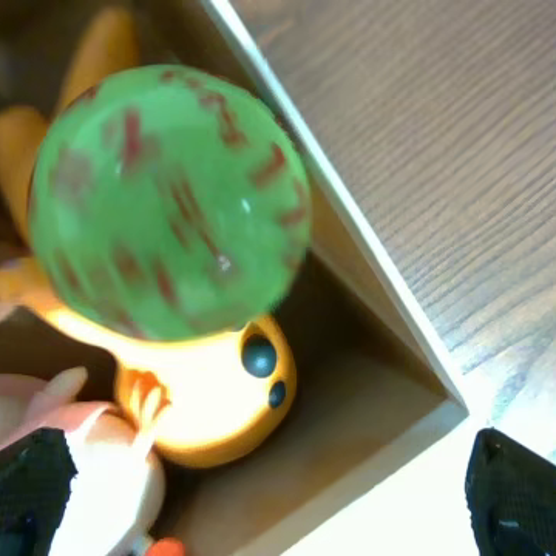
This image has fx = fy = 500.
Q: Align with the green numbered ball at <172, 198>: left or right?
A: left
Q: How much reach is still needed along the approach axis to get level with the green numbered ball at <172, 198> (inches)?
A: 0.9
